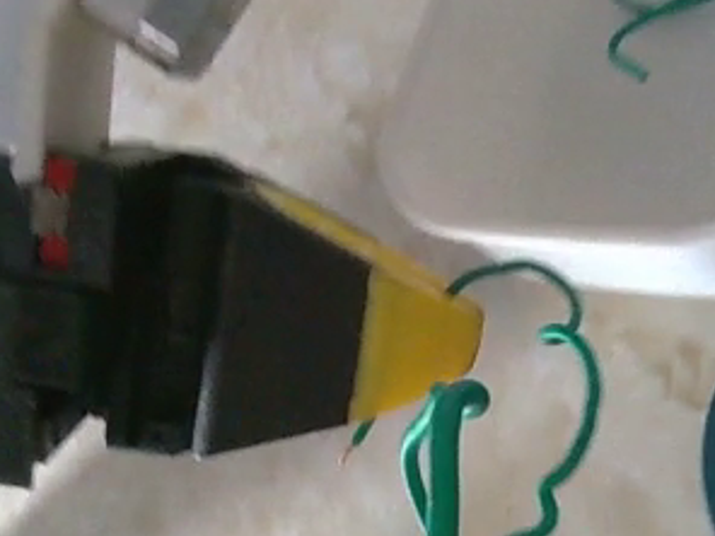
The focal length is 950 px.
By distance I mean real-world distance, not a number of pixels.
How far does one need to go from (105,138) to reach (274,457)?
21.2 centimetres

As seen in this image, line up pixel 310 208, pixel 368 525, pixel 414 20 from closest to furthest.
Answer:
pixel 310 208, pixel 368 525, pixel 414 20

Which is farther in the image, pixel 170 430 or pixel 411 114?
pixel 411 114

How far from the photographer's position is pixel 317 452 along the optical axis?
0.38 meters

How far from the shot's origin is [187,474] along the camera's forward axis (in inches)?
16.52

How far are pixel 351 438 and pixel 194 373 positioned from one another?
170 mm

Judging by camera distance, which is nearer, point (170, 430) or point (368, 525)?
point (170, 430)

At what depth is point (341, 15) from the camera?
1.645 feet

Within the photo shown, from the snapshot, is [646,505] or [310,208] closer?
[310,208]

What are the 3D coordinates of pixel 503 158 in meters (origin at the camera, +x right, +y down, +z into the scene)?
(0.059, -0.044, 0.383)

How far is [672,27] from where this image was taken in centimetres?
36.7

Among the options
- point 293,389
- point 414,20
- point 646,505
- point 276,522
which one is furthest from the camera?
point 414,20

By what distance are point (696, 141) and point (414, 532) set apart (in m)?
0.17

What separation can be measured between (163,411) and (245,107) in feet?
1.06

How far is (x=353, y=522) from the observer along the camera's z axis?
355 millimetres

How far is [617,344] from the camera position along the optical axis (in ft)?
1.06

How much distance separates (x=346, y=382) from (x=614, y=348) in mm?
146

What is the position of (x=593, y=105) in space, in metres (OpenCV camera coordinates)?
(0.093, -0.064, 0.375)

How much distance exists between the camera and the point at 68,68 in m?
0.19

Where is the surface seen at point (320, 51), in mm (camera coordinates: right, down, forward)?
(-19, -111, 499)

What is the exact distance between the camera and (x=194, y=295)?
209 mm

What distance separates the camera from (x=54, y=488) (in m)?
0.47

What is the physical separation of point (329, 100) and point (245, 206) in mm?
284
